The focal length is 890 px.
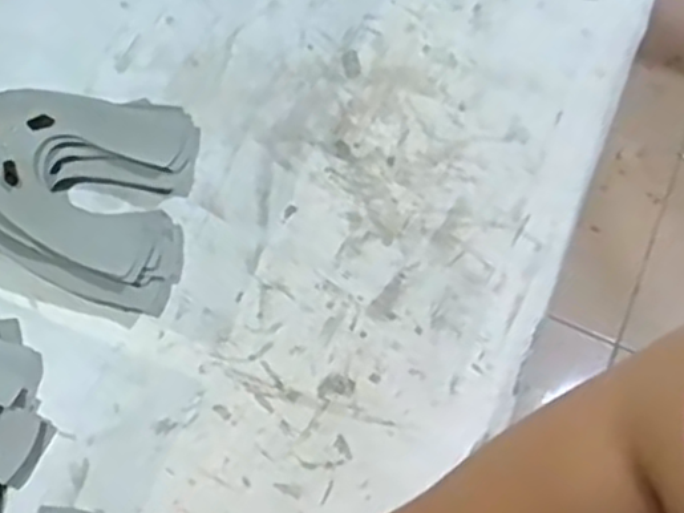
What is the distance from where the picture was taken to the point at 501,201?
745 mm

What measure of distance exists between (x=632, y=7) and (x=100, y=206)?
0.51 meters

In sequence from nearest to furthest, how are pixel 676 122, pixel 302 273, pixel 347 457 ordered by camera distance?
1. pixel 347 457
2. pixel 302 273
3. pixel 676 122

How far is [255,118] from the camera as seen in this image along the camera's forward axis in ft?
2.50

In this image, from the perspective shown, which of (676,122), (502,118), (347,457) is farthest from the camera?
(676,122)

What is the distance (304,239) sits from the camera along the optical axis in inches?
28.07

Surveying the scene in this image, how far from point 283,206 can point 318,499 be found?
9.27 inches

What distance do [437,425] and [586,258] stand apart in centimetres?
104.1

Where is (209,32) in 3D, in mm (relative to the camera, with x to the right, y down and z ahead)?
(-120, -200, 794)

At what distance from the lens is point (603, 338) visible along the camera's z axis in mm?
1563

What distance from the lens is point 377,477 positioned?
63.1cm

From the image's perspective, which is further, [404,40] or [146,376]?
[404,40]

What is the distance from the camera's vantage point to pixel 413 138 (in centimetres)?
76.6

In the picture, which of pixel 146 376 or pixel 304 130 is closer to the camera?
pixel 146 376

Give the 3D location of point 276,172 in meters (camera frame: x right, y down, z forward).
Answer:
(-0.055, -0.070, 0.741)

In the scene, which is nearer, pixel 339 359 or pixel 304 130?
pixel 339 359

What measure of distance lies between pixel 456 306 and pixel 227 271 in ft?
0.58

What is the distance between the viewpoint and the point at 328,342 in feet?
2.22

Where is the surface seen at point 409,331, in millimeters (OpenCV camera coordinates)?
(49, 57, 686)

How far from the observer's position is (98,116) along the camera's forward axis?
2.351ft

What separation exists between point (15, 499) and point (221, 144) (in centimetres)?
33.2

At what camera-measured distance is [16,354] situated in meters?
0.63

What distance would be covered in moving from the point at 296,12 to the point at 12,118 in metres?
0.28
